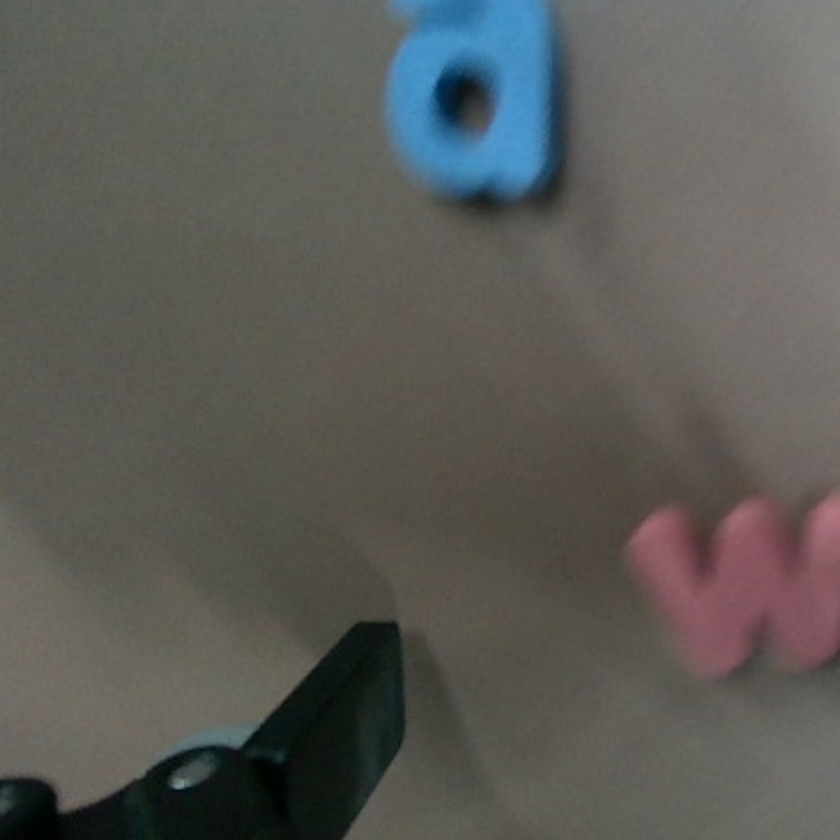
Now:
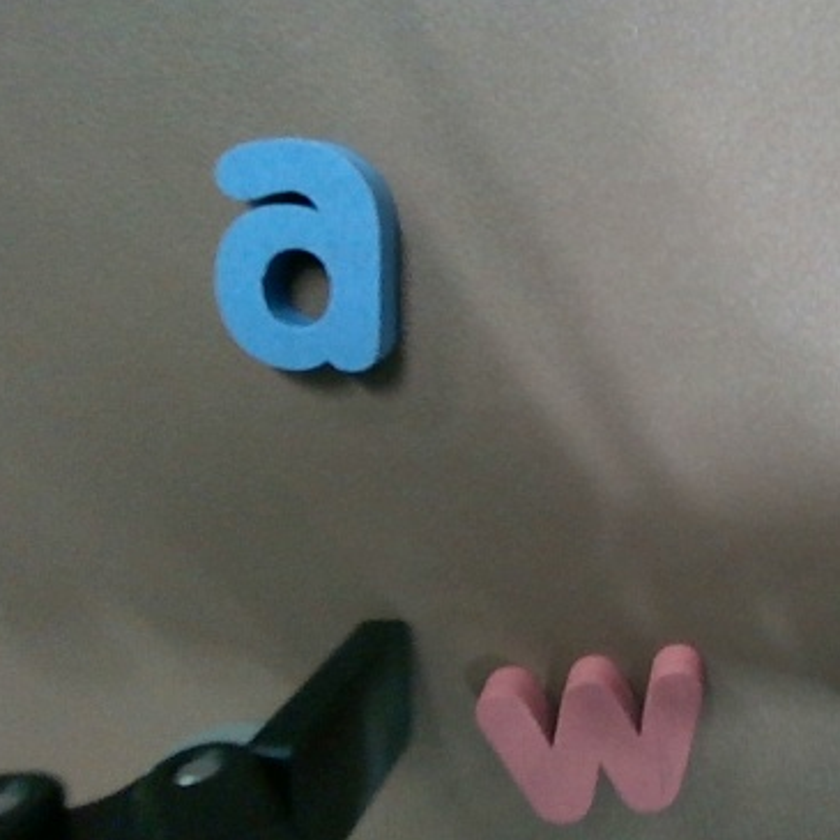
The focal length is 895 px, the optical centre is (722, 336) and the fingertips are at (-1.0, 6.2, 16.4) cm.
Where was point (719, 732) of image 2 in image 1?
out of view
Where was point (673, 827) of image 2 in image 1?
[826, 694]
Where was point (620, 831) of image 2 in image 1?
[762, 700]
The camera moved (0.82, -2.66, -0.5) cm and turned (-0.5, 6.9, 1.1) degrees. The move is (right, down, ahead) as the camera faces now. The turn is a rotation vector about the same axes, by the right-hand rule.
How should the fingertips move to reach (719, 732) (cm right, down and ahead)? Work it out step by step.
In image 1: out of view, so can't triangulate
Depth by eye ≈ 14.7 cm
Right of the camera = (x − centre x) × depth / focal length = (719 − 722) × 14.7 / 895 = 0.0 cm
Down from the camera = (y − centre y) × depth / focal length = (732 − 336) × 14.7 / 895 = 6.5 cm
From the fingertips = (right, down, depth) − fingertips = (0.0, 6.5, 14.7) − (-1.0, 6.2, 16.4) = (1.0, 0.3, -1.7) cm
Would the fingertips close on that exact spot? yes
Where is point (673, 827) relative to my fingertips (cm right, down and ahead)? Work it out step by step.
In image 1: (826, 694)
Lens distortion: small
With the camera's turn undone = (826, 694) rotated by (0.5, -6.9, -1.1) degrees = (724, 681)
Disparity in y = 681 − 827 = -146 px
Pixels from centre = 681 − 336 = 345 px
Depth = (focal length × move down − pixels from centre × move ahead) / disparity = (895 × (-2.66) − 345 × (-0.5)) / (-146) = (-2380.7 − (-172.5)) / (-146) = -2208.2 / (-146) = 15.1 cm
Right of the camera = (x − centre x) × depth / focal length = (673 − 722) × 15.1 / 895 = -0.8 cm
Down from the camera = (y − centre y) × depth / focal length = (827 − 336) × 15.1 / 895 = 8.3 cm
From the fingertips = (right, down, depth) − fingertips = (-0.8, 8.3, 15.1) − (-1.0, 6.2, 16.4) = (0.2, 2.1, -1.3) cm
Would the fingertips close on that exact spot? no
